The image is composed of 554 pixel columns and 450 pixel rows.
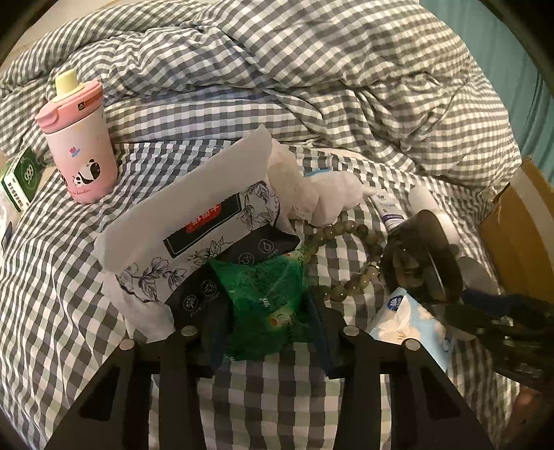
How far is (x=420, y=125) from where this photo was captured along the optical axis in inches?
8.52

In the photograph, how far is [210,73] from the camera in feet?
0.609

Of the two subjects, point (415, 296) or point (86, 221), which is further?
point (86, 221)

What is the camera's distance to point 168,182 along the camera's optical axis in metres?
0.205

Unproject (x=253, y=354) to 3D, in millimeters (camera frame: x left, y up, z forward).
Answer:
(9, -67, 108)

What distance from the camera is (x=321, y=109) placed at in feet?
0.795

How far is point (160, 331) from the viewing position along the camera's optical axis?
3.76 inches

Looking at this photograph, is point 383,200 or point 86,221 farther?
point 383,200

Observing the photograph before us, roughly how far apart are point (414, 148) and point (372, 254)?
0.728 feet

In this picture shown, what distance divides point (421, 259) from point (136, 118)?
345 mm

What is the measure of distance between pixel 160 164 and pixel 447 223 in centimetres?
32.3

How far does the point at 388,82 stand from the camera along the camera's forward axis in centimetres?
20.1

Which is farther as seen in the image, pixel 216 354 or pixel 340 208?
pixel 340 208

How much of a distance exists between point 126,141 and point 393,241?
0.337 m

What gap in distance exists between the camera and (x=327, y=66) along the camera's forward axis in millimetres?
187

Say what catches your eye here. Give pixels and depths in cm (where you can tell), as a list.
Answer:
- rumpled checked duvet [312,69]: 19.0 cm
- black sachet [267,246]: 14.0 cm
- checked bedsheet [62,277]
- green medicine box [21,180]
- floral tissue pack [194,235]: 11.0 cm
- bead bracelet [346,235]

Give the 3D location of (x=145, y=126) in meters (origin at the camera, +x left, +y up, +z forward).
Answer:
(0.163, 0.146, 0.220)

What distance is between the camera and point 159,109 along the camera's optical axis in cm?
21.2
